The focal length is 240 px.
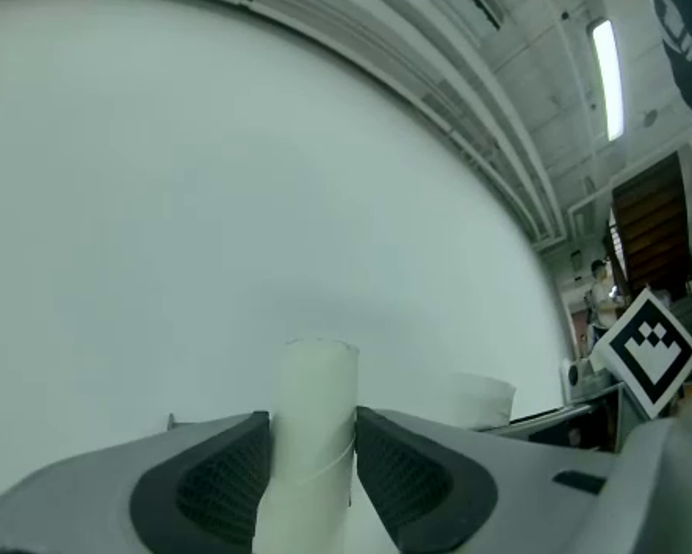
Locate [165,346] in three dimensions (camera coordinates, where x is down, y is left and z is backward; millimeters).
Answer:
(68, 176, -184)

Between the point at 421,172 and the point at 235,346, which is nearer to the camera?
the point at 235,346

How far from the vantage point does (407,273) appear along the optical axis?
50.0cm

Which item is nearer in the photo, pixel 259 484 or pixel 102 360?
pixel 259 484

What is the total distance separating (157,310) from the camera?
0.626 feet

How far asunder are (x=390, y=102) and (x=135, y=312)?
4.788 feet

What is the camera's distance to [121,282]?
175mm

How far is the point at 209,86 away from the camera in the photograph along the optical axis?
37.3 centimetres

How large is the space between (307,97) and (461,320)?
73.7 centimetres

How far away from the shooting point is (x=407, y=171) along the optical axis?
2.552ft

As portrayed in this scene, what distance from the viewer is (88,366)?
12.8 cm

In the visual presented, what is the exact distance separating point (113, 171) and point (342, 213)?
0.372 meters

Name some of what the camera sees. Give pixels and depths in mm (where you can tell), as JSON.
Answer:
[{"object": "cardboard tube", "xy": [310, 449], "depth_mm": 96}, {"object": "wall", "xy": [190, 207], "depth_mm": 257}, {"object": "new toilet paper roll", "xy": [475, 399]}]

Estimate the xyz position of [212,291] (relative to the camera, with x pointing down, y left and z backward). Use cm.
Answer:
(1.5, 14.9, -23.7)

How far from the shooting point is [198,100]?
338mm

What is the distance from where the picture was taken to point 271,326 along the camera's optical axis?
267mm

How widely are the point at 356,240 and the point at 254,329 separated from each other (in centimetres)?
25.6

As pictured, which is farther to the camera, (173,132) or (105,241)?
(173,132)
